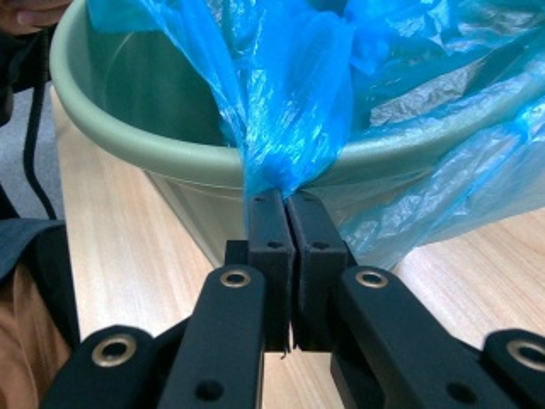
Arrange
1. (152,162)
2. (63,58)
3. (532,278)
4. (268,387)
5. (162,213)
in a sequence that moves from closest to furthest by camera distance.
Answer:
(152,162) < (63,58) < (268,387) < (532,278) < (162,213)

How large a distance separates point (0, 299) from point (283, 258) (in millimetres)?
344

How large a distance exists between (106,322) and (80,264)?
6.5cm

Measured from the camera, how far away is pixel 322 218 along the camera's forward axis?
0.297 ft

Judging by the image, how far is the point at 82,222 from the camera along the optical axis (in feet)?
1.133

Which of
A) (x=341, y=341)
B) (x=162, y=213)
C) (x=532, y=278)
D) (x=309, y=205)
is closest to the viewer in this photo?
(x=341, y=341)

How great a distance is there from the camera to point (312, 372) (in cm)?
25.3

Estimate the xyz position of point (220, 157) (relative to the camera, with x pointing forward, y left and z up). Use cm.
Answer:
(11.7, 1.7, 1.5)

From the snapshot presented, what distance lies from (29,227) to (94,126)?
0.284 metres

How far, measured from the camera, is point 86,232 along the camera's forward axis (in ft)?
1.108

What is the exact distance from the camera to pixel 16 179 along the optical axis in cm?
125.5

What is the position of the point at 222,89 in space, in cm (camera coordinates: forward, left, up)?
(12.6, 1.7, 4.0)

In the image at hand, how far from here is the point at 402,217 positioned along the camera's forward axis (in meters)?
0.136

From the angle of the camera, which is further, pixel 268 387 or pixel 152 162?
pixel 268 387

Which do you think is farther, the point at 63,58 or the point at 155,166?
the point at 63,58

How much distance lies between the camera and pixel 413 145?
10.2 centimetres

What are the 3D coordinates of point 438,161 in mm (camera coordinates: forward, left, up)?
(111, -48, 13)

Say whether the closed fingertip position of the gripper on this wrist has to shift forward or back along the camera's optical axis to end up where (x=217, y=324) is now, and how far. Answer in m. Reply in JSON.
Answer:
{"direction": "back", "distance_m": 0.053}

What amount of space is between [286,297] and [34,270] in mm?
345

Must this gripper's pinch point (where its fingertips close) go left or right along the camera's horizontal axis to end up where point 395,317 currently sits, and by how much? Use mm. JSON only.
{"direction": "right", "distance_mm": 20}

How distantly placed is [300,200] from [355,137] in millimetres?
27

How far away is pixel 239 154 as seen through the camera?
0.118m

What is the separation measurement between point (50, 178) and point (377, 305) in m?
1.437

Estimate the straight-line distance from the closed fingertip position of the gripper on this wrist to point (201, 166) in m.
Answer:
0.030

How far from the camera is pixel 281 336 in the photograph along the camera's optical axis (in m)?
0.081

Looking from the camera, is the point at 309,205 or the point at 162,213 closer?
the point at 309,205

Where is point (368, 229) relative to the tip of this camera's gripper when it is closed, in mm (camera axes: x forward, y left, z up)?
(35, -37, -3)
